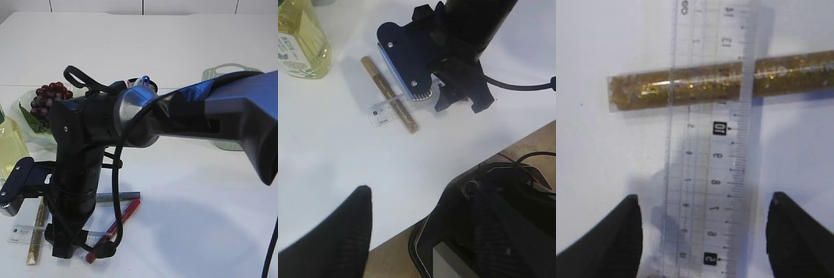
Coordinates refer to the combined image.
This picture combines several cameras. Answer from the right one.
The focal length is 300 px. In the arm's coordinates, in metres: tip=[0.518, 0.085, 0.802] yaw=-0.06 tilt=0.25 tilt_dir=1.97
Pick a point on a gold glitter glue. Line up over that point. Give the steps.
Gold glitter glue: at (741, 84)
Going straight down, the gripper lands at: (702, 201)
Offset right in the picture ≈ 0.013 m
Offset up in the picture ≈ 0.046 m
Picture right, in the arm's axes = (cos(yaw), sin(yaw)) = (cos(-0.06), sin(-0.06)) = (0.998, -0.060)
Picture up, in the arm's axes = (-sin(yaw), cos(yaw)) = (0.060, 0.998)
Move = offset right × picture right + offset up × picture up = 0.013 × (0.998, -0.060) + 0.046 × (0.060, 0.998) = (0.016, 0.045) m
New position = tip + move = (0.518, 0.085) + (0.016, 0.045) = (0.534, 0.130) m
Distance to move = √(0.016² + 0.045²) = 0.048 m
Already lined up (within 0.02 m)? 0.048 ≥ 0.02, so no
